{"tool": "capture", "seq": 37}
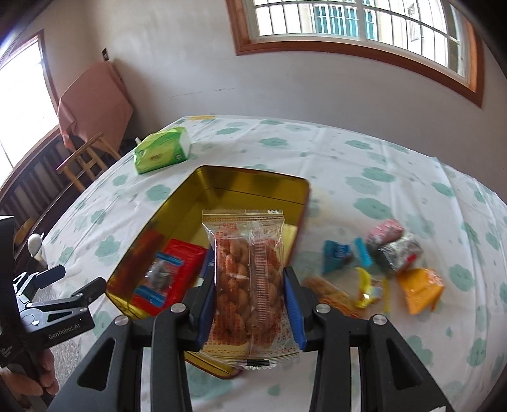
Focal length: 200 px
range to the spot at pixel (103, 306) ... 0.20 m.
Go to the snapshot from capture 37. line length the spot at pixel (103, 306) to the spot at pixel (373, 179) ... 0.48 m.
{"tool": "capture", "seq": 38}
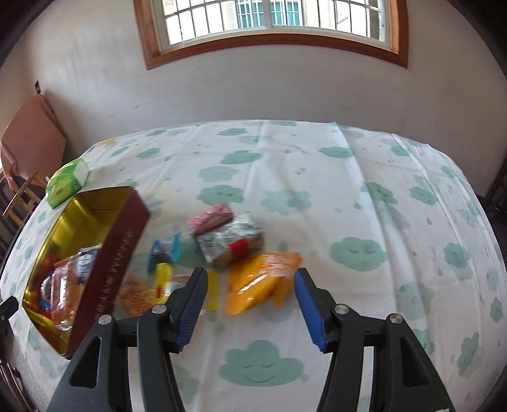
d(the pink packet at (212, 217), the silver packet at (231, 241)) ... 0.04 m.
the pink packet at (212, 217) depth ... 0.20 m.
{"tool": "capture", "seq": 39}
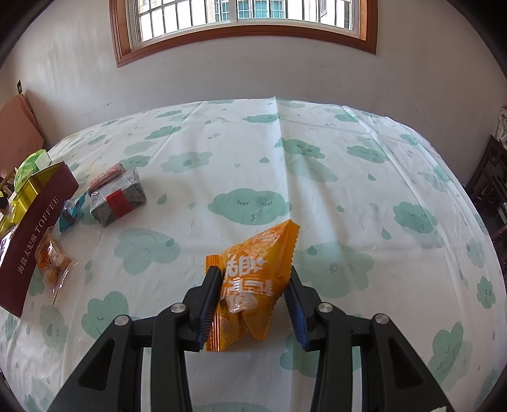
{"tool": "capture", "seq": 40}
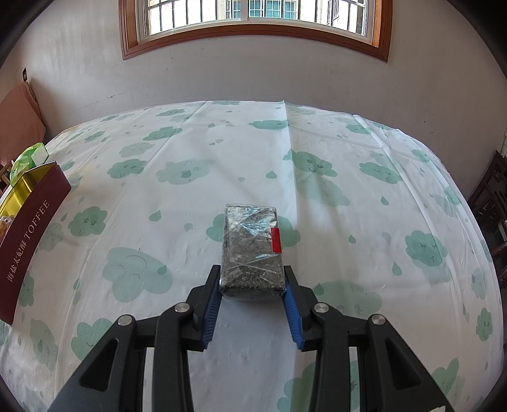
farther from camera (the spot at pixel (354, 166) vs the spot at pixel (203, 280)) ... The spot at pixel (354, 166).
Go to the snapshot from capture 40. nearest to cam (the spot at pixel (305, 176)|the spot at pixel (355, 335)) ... The spot at pixel (355, 335).
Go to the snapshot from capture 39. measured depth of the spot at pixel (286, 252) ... 0.10 m.
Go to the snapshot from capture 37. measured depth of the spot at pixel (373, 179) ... 0.29 m.
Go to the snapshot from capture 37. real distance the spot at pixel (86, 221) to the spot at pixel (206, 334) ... 0.45 m.
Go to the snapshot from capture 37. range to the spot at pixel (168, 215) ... 0.26 m.
